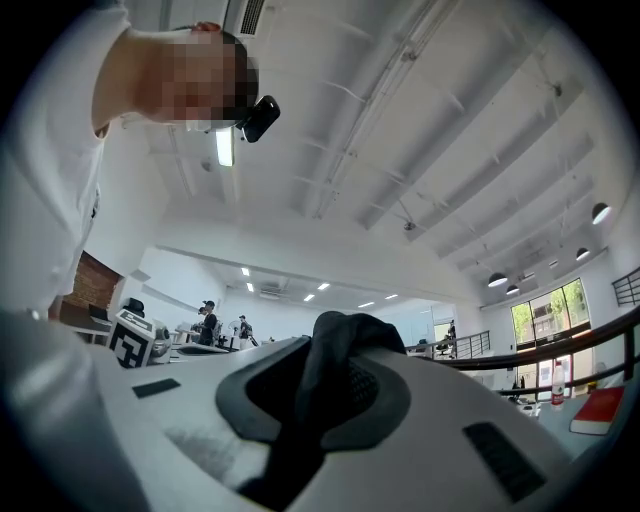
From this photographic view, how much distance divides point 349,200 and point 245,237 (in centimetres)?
200.3

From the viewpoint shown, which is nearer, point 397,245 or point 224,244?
point 224,244

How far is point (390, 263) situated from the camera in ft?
10.762

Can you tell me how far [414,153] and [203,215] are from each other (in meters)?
3.623

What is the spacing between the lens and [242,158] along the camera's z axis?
1.894 metres

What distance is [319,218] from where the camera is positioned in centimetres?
294.5

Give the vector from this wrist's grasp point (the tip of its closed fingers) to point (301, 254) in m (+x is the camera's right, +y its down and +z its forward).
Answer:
(-0.306, -0.156, 2.514)

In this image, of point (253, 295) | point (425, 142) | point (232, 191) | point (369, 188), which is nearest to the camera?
point (425, 142)

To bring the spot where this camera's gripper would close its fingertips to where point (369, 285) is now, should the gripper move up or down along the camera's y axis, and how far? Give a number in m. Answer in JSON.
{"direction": "down", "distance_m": 0.448}

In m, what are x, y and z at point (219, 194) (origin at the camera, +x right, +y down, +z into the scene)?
(-1.860, -1.231, 2.391)

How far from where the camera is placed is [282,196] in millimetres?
2597

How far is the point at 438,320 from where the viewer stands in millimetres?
4554

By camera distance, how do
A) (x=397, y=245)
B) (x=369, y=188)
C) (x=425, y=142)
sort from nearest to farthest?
(x=425, y=142), (x=369, y=188), (x=397, y=245)

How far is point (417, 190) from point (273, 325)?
6.435m

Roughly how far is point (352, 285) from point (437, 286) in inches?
112.00

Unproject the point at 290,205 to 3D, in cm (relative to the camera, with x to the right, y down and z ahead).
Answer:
(-55.8, -106.0, 279.1)

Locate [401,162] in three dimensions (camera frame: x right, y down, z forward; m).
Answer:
(1.286, -1.539, 1.962)

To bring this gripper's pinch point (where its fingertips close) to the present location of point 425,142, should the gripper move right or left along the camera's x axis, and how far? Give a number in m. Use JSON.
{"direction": "right", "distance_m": 1.550}

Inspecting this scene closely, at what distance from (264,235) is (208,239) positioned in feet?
3.119

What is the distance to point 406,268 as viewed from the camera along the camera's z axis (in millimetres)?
3408

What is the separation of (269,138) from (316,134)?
63.6cm

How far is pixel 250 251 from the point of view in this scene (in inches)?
92.05

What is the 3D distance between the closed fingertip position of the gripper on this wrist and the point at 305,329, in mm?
6801

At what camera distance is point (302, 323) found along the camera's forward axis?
20.428 feet

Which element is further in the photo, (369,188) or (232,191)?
(369,188)

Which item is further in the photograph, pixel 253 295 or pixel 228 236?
pixel 253 295

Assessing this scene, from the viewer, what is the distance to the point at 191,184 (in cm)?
205.6
